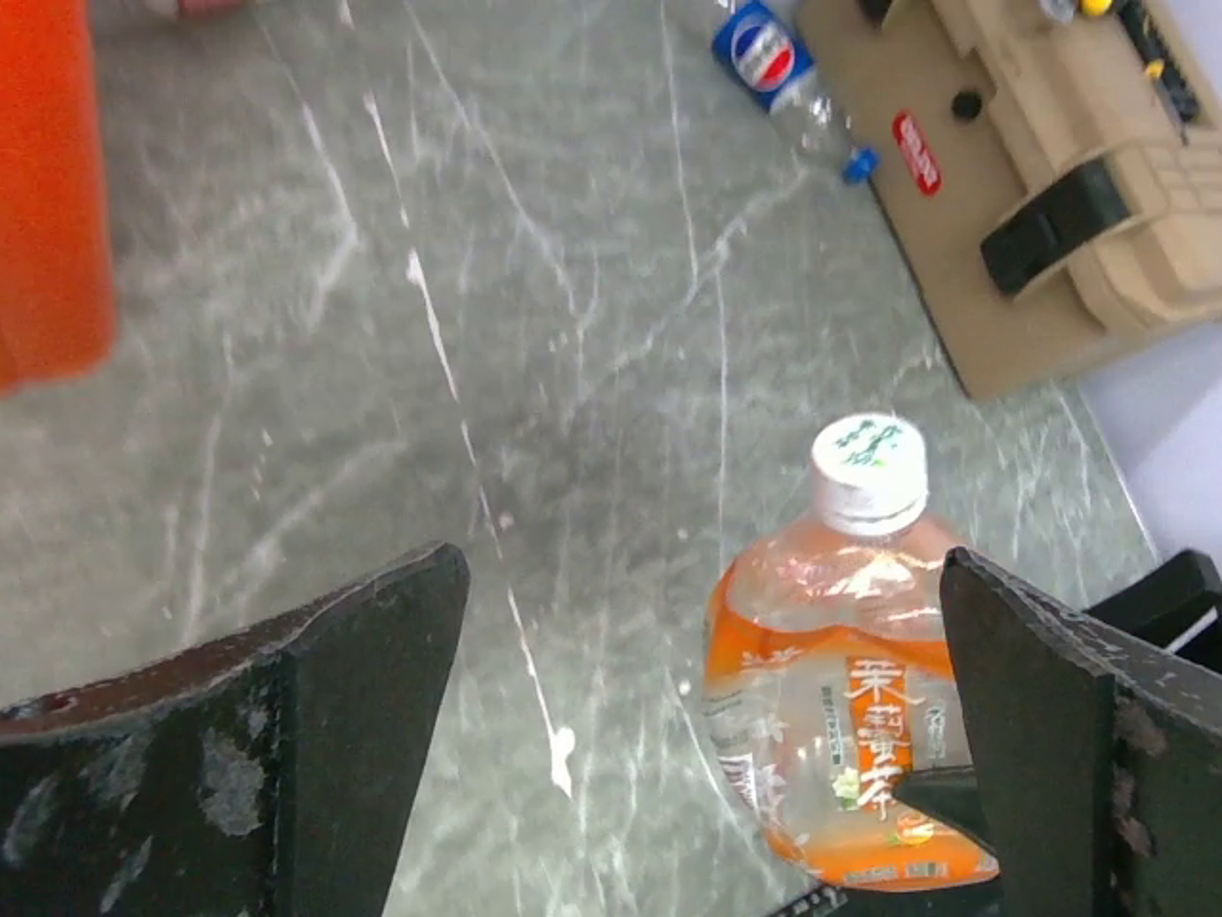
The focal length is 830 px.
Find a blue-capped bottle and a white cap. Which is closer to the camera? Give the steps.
Blue-capped bottle: at (762, 52), depth ≈ 67.2 cm
White cap: at (869, 457), depth ≈ 22.1 cm
Comparison: 22.1 < 67.2
Answer: white cap
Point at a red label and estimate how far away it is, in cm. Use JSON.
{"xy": [913, 148], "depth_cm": 69.1}
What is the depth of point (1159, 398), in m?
0.803
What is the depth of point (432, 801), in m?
0.399
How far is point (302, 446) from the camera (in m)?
0.427
